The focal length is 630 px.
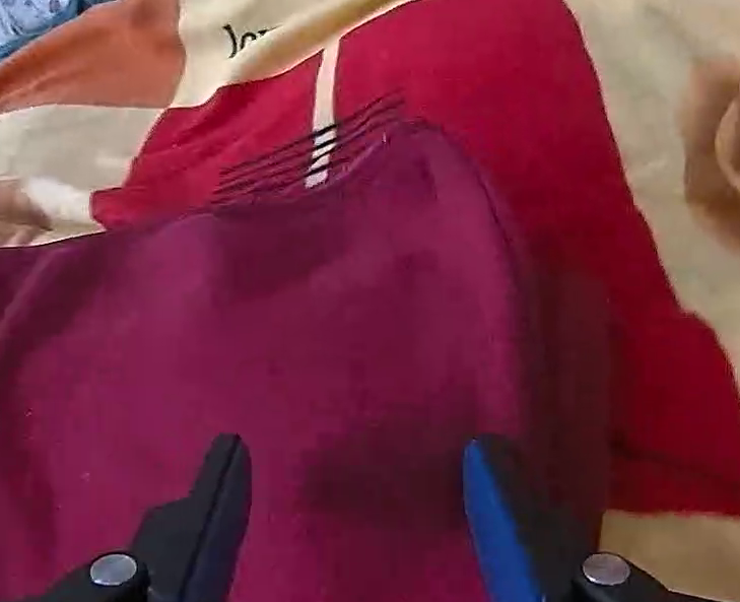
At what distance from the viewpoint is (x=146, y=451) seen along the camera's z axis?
0.532 ft

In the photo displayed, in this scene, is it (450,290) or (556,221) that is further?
(556,221)

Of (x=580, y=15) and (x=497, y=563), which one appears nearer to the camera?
(x=497, y=563)

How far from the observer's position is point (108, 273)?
0.700ft

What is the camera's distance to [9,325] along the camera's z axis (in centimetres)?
20.8

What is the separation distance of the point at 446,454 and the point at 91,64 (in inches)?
16.17

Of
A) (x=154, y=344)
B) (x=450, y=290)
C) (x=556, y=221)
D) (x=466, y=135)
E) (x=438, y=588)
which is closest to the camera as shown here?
(x=438, y=588)

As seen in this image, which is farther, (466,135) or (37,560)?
(466,135)

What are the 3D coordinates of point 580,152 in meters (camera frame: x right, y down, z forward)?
(0.079, -0.055, 0.220)

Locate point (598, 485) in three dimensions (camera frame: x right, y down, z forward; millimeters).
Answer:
(48, 39, 122)

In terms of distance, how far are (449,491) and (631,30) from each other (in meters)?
0.222

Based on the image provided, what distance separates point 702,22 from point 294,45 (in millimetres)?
223

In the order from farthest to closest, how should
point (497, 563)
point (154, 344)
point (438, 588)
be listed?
point (154, 344), point (438, 588), point (497, 563)

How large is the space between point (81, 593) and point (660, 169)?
0.221 metres

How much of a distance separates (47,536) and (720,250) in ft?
0.758

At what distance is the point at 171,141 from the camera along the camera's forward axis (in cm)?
34.9

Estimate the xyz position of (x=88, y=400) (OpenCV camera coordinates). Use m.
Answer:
(-0.088, 0.032, 0.181)

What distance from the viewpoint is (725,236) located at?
18.6 centimetres

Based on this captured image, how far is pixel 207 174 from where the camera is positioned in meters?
0.310

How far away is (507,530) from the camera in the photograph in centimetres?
9.0

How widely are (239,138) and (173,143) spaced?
0.054 m

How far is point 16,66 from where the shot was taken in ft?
1.383

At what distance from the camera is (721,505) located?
0.119 metres
